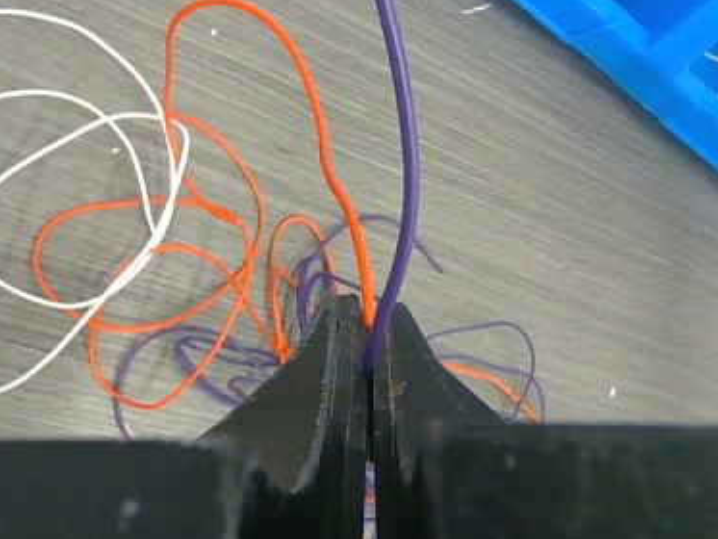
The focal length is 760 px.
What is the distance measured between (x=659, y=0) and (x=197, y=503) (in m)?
0.455

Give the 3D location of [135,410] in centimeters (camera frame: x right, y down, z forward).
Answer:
(-9.2, 5.8, 31.8)

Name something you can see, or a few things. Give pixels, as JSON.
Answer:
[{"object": "purple cable", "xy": [410, 149]}]

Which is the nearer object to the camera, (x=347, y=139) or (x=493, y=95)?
(x=347, y=139)

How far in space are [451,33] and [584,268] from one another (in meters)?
0.159

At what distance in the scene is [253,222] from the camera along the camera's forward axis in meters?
0.347

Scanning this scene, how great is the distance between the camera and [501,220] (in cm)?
41.8

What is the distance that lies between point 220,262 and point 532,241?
7.24 inches

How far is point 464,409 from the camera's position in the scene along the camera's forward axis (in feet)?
0.297

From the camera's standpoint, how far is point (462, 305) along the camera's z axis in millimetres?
402

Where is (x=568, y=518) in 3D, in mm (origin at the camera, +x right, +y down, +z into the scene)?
(9, 11, 32)

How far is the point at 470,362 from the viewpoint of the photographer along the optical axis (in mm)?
402

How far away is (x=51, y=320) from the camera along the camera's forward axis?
0.304 m

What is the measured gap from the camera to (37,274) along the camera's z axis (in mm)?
302

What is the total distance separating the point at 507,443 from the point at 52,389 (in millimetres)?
300

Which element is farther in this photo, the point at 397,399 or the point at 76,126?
the point at 76,126

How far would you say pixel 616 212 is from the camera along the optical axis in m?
0.463

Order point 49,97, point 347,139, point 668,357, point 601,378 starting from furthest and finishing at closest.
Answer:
point 668,357 → point 601,378 → point 347,139 → point 49,97
